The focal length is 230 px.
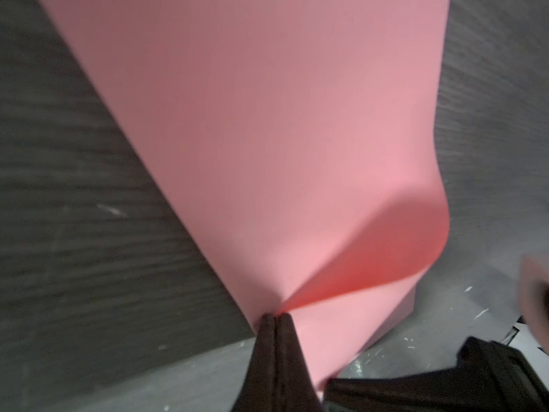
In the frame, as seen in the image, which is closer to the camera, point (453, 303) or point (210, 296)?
point (210, 296)

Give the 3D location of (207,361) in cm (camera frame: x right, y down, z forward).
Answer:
(-2.6, 5.6, 9.2)

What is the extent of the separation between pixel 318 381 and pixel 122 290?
0.428 ft

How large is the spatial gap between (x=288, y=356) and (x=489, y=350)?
4.42 inches

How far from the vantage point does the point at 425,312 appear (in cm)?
18.4

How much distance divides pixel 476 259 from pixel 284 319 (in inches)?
7.22

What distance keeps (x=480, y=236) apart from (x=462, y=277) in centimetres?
4.0

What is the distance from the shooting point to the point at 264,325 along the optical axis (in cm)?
8.5

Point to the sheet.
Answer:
(275,142)

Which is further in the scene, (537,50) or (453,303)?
(453,303)

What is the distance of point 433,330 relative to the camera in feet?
0.708

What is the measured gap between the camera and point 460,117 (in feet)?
0.308

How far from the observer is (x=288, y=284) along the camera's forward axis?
0.093 meters

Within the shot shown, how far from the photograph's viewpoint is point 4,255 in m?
0.048

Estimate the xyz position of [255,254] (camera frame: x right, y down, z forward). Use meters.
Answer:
(-0.007, 0.015, 0.079)

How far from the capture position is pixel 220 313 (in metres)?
0.084

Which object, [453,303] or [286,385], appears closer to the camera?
[286,385]

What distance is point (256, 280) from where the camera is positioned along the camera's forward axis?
3.31 inches
